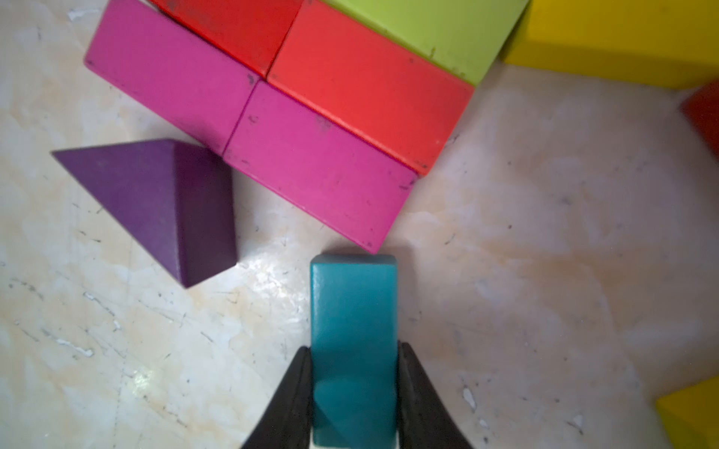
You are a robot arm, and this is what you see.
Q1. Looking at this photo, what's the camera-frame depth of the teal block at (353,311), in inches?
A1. Approximately 3.3 in.

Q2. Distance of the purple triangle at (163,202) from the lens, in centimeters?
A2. 7.3 cm from the camera.

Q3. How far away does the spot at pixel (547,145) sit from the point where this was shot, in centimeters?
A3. Estimated at 9.1 cm.

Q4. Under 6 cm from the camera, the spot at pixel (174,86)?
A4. No.

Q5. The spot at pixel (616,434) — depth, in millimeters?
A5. Close to 94 mm.

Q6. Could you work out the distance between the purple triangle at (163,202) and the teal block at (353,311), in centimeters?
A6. Best guess: 6.6 cm.

